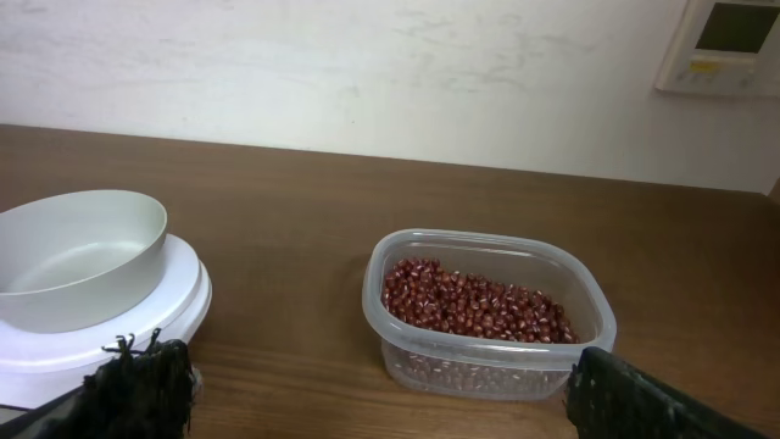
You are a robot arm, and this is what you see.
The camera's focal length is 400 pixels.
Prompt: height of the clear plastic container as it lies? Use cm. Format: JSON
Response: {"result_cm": 7.6}

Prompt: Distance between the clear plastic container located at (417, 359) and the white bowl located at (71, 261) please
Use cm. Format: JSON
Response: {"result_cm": 27.6}

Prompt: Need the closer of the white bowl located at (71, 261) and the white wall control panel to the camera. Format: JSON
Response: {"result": "white bowl"}

